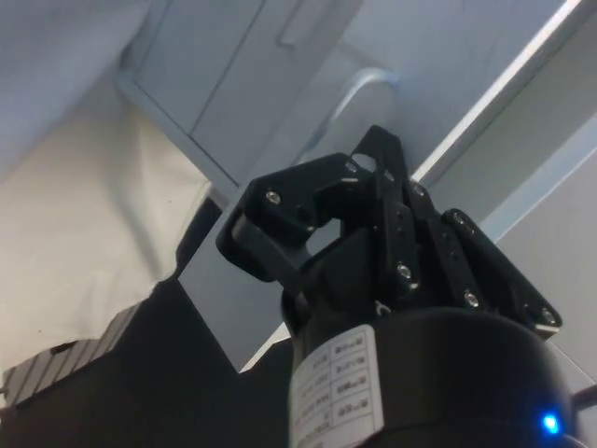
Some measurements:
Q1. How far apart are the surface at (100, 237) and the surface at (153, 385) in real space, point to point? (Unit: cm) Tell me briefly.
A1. Around 49.1 centimetres.

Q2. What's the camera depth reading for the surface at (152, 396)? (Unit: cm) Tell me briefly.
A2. About 112.2 centimetres from the camera.

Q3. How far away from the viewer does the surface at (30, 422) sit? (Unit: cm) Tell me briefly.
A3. It's 100.9 centimetres away.

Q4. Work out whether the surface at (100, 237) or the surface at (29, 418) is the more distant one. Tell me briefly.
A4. the surface at (29, 418)

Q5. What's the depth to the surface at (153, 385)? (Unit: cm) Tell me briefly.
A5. Roughly 113.1 centimetres from the viewpoint.

